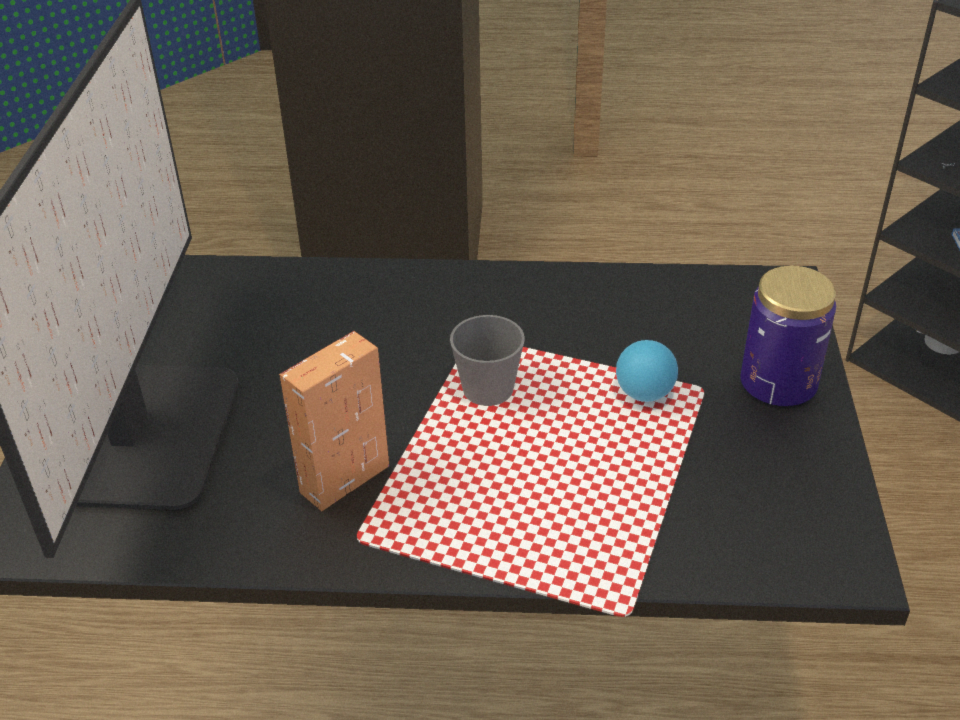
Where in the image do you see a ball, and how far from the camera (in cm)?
[647, 370], 130.1 cm

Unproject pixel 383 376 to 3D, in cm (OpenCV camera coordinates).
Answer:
(-11.4, 1.9, 139.3)

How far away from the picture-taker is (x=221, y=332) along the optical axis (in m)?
1.460

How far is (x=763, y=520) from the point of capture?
121.4 centimetres

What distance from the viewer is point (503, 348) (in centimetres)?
136.3

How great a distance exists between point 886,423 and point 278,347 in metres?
1.567

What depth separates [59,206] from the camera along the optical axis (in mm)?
1062

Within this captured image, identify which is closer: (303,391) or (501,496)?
(303,391)

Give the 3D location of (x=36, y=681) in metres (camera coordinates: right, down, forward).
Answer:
(-0.779, 0.565, 2.074)

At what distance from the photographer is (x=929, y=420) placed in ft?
8.306

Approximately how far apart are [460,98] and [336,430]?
136.6cm

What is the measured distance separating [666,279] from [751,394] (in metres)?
0.238

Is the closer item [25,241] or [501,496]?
[25,241]

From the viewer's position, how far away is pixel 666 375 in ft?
4.284

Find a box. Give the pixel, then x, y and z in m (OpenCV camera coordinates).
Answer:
(336, 419), at (-0.143, 0.059, 1.178)

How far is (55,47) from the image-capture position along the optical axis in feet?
11.175

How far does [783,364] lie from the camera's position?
1296mm

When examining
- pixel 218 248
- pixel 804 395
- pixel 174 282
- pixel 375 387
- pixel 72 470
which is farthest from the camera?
pixel 218 248

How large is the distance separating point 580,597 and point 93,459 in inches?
19.49
